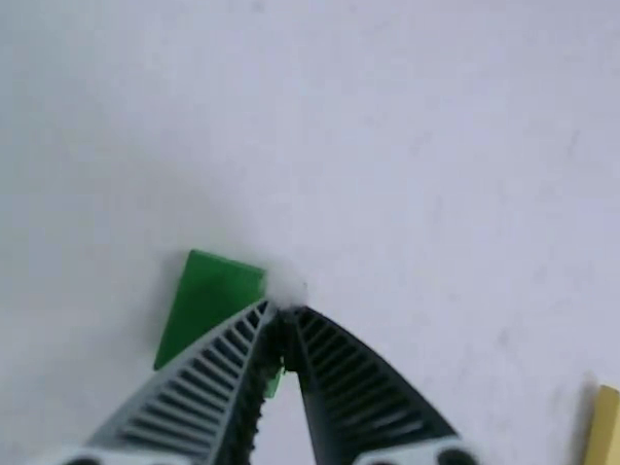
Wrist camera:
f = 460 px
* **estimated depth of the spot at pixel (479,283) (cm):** 16.2
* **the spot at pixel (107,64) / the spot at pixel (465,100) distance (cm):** 11.9
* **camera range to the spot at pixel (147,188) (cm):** 14.1
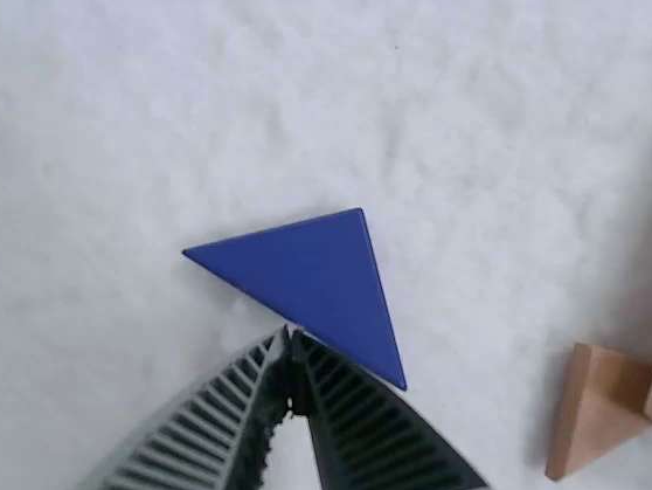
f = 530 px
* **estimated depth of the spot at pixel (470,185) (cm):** 14.3
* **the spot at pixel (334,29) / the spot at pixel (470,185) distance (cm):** 5.9
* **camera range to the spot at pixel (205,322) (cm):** 13.7
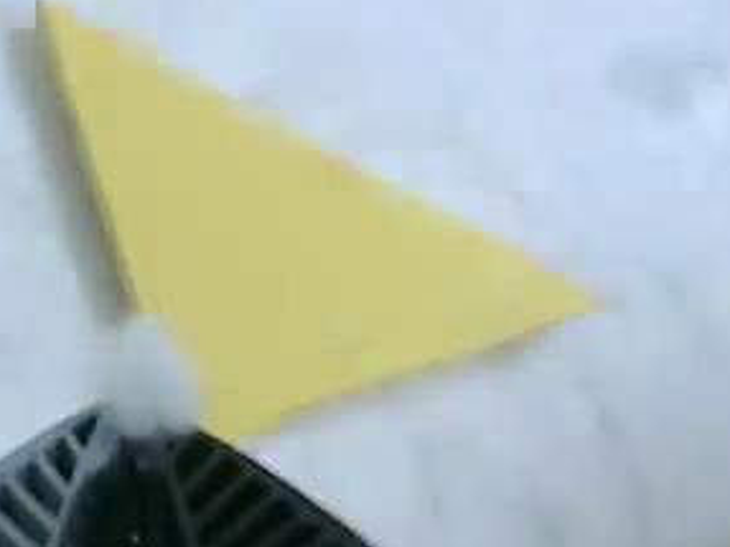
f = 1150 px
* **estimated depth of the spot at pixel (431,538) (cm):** 17.9
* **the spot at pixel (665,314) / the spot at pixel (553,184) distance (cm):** 2.8
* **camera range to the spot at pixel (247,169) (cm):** 17.0
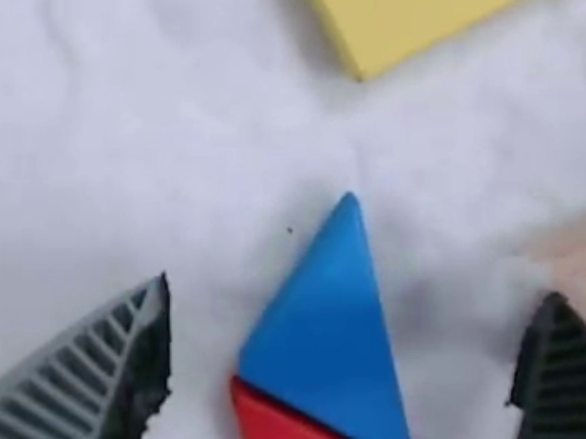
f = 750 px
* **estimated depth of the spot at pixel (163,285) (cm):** 12.3
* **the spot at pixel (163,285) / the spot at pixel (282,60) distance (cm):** 4.1
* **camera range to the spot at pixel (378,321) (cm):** 12.5
